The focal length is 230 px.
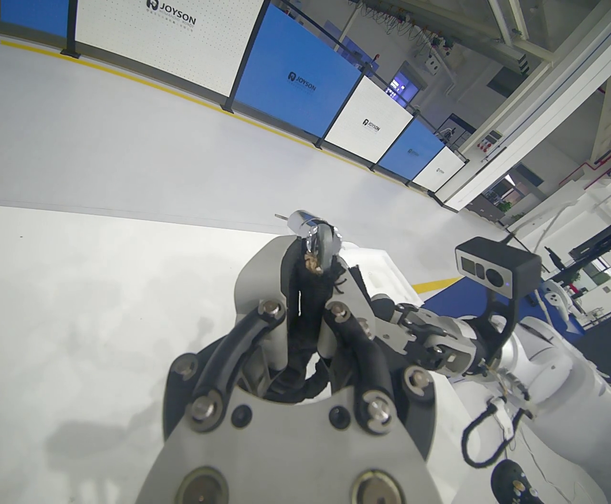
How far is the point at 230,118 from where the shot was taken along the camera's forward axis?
8.497ft

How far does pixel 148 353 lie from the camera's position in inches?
10.77

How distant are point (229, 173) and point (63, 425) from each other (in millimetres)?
1929

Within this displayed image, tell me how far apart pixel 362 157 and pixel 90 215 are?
424.2 cm

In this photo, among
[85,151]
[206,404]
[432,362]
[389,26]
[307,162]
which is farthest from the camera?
[389,26]

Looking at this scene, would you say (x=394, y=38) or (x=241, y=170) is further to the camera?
(x=394, y=38)

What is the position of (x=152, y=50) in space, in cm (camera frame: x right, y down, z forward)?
(-130.4, -191.7, 196.8)

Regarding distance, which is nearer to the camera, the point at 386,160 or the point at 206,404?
the point at 206,404

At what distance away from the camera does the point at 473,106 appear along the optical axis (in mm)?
4912

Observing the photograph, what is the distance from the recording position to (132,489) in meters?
0.191

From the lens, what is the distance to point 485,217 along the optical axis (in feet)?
19.578

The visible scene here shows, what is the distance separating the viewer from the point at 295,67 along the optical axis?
2.489 meters

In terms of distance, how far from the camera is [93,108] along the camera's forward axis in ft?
5.051

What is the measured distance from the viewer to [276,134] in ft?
9.822

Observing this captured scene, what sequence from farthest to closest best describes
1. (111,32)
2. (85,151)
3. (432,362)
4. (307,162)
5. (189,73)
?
(307,162) → (189,73) → (111,32) → (85,151) → (432,362)

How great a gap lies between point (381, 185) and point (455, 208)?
261.6 cm

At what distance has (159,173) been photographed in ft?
4.858

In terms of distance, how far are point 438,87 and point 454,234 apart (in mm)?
3665

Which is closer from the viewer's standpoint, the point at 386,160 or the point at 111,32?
the point at 111,32

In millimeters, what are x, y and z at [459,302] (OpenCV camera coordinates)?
(876, 243, 1160)

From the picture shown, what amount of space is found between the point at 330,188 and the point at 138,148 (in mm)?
1994

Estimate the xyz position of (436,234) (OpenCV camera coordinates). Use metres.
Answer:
(2.479, -0.382, 3.842)

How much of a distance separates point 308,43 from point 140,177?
2318mm
